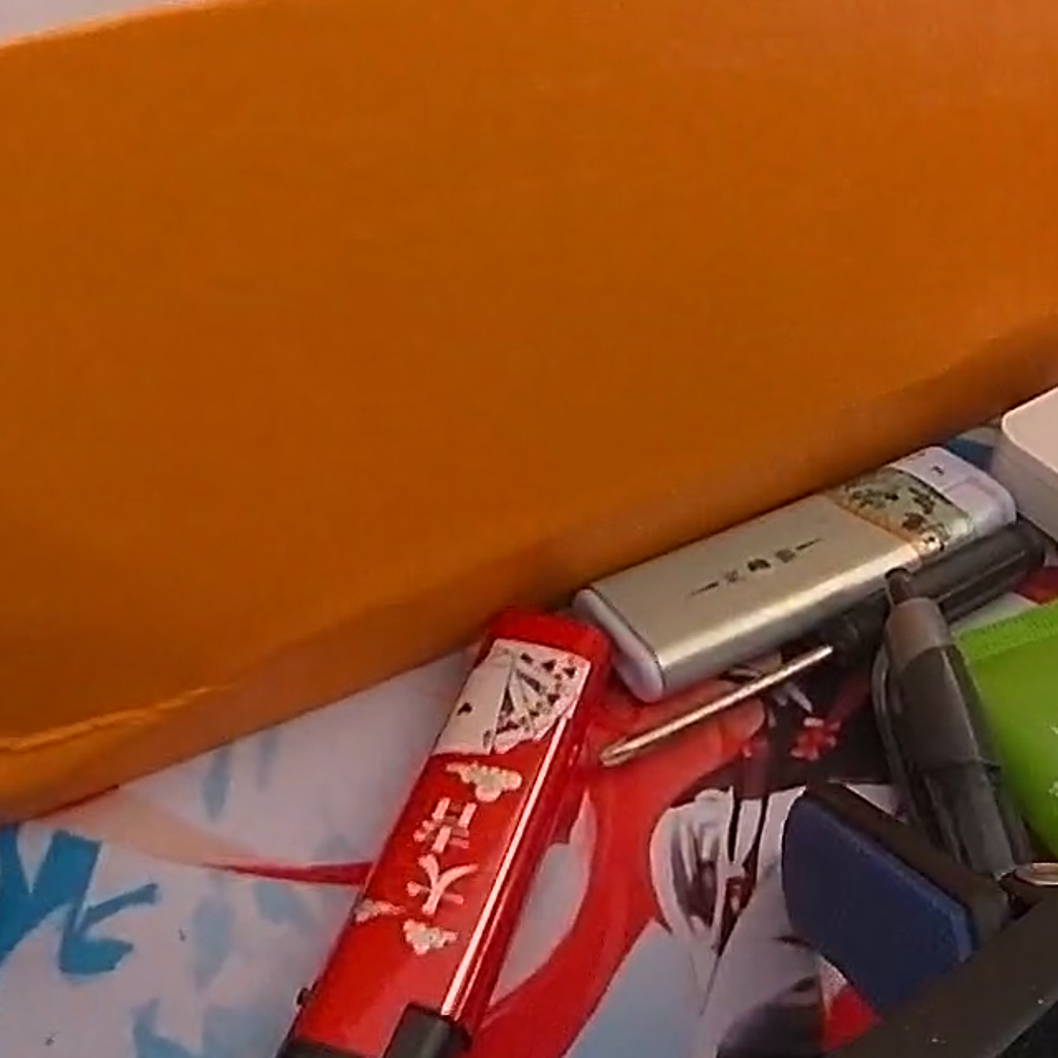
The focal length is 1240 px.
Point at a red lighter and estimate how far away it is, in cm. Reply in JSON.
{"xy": [394, 1002], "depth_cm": 13.1}
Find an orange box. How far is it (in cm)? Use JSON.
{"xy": [210, 263], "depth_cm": 13.0}
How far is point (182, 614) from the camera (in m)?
0.154
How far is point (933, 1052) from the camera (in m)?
0.069
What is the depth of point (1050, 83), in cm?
18.2
